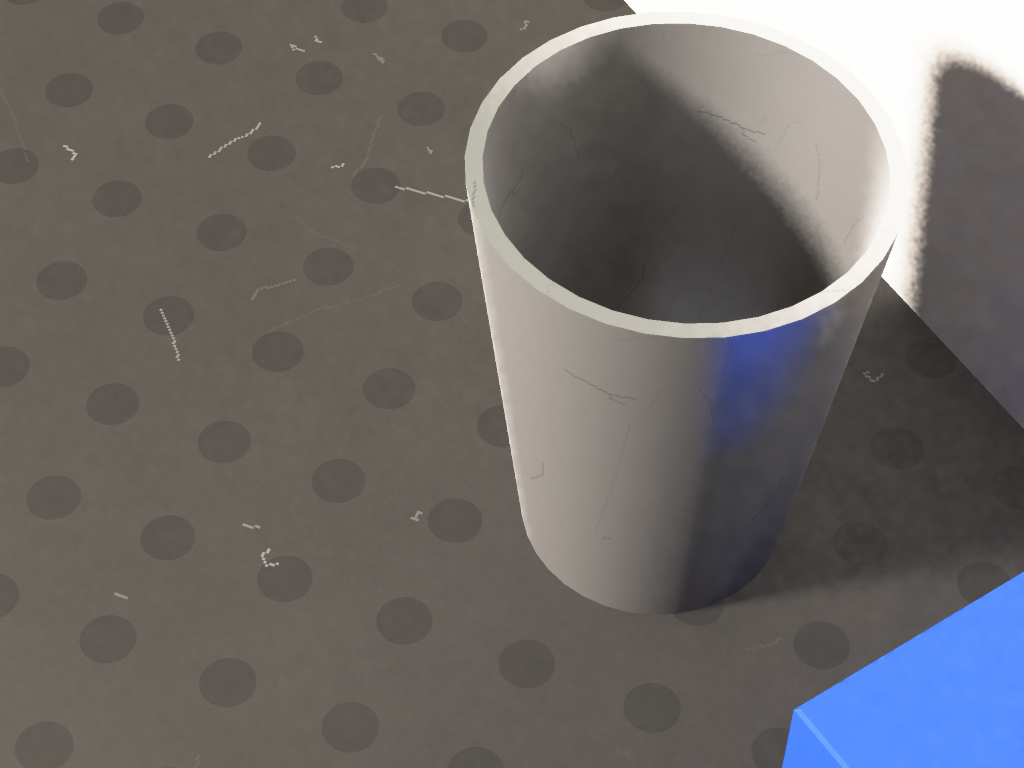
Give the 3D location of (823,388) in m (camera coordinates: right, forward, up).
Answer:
(0.053, 0.427, -0.001)

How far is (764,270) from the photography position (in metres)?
0.469

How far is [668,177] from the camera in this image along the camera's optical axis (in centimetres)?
46.2

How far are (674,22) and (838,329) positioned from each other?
6.6 centimetres

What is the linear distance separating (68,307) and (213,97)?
2.63 inches

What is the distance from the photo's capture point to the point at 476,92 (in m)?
0.563

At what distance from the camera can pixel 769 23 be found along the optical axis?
1.728ft

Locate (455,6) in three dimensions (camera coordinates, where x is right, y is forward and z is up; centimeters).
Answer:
(-1.3, 58.0, 8.8)

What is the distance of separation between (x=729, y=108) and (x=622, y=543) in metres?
0.081

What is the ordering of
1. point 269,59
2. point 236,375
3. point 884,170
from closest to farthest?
point 884,170
point 236,375
point 269,59

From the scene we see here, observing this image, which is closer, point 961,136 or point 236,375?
point 961,136

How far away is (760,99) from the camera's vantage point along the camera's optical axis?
1.458 feet

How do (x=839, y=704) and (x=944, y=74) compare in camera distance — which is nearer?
(x=839, y=704)

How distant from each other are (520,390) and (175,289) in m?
0.118

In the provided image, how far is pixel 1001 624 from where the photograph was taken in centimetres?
43.3

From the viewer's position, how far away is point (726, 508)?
445mm

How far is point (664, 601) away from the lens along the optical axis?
1.552ft
